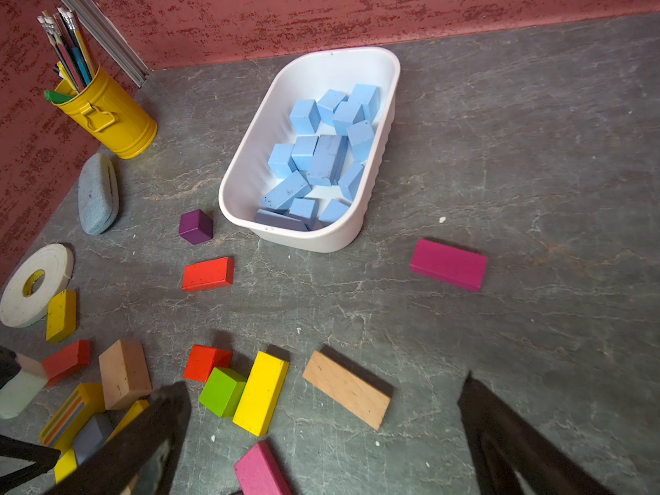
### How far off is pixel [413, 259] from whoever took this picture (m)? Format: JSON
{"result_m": 0.268}

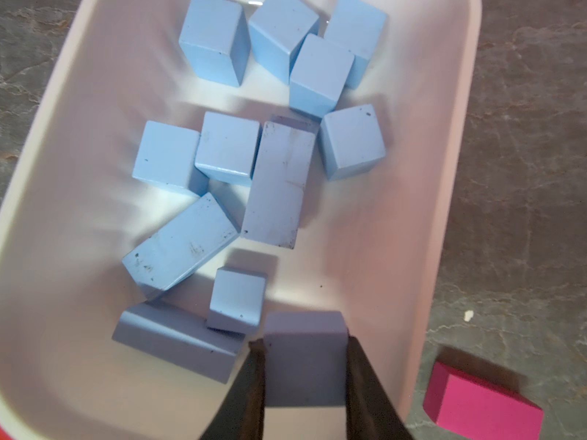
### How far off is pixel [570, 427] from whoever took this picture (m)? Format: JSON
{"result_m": 0.156}

